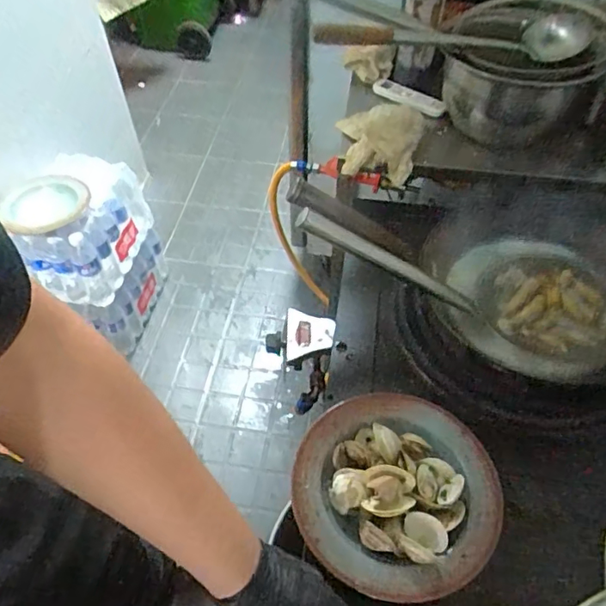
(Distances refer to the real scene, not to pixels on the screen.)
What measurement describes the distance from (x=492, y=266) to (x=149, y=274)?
3.443 feet

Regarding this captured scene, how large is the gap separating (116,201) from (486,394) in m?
1.068

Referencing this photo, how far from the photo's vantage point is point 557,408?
2.058ft

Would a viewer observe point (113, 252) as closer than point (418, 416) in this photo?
No

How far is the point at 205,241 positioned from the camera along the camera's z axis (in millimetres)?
1816

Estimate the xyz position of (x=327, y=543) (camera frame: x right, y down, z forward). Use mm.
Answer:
(24, 242, 525)

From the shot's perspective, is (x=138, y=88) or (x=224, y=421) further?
(x=138, y=88)

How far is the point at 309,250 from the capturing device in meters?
1.572

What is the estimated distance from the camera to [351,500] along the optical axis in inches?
21.56

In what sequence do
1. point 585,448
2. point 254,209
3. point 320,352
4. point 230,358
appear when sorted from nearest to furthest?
point 585,448, point 320,352, point 230,358, point 254,209

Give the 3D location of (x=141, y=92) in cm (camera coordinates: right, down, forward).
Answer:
(-70.0, -91.2, 231.1)

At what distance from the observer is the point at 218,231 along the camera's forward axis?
1840mm

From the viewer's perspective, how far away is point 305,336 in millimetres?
785

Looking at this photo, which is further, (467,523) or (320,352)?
(320,352)

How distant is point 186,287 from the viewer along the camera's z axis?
5.433 feet

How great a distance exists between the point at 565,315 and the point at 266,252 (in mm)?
1196

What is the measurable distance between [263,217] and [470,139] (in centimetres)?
103.1

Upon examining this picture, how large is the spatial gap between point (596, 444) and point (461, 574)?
0.759 ft

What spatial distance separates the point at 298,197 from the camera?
2.134ft

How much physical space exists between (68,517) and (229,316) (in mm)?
1105

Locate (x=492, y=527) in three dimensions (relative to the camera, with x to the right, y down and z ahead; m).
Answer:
(0.192, 0.227, 0.530)

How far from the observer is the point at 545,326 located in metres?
0.687

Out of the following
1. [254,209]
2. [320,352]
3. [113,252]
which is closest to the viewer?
[320,352]
